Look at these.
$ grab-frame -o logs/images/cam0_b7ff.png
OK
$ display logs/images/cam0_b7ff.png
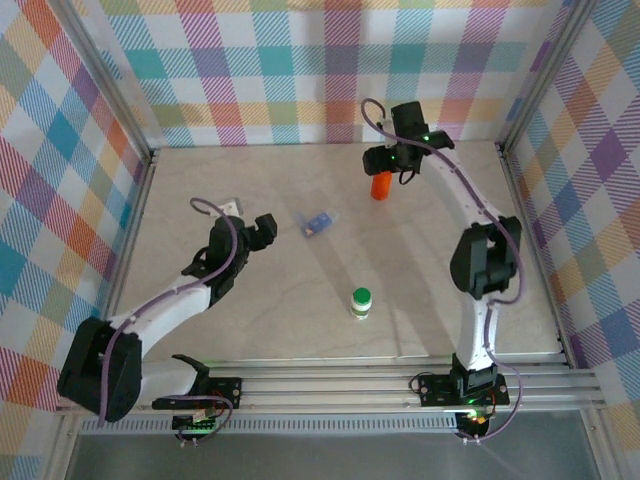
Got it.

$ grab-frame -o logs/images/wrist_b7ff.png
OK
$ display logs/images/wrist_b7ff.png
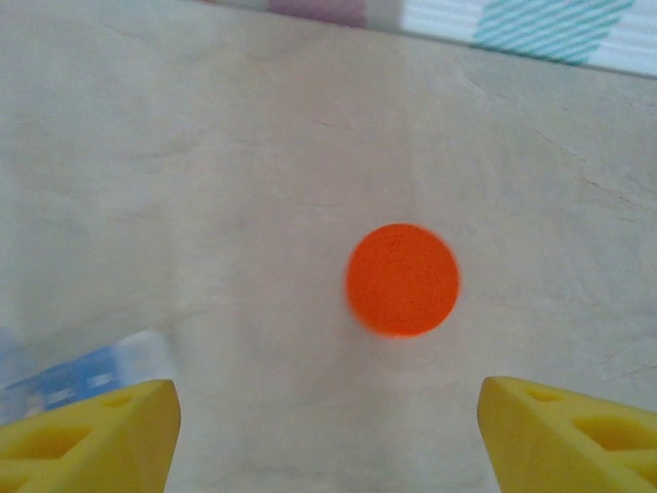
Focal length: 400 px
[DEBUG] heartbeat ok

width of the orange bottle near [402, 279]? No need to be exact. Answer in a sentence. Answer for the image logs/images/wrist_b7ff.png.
My estimate is 50 millimetres.
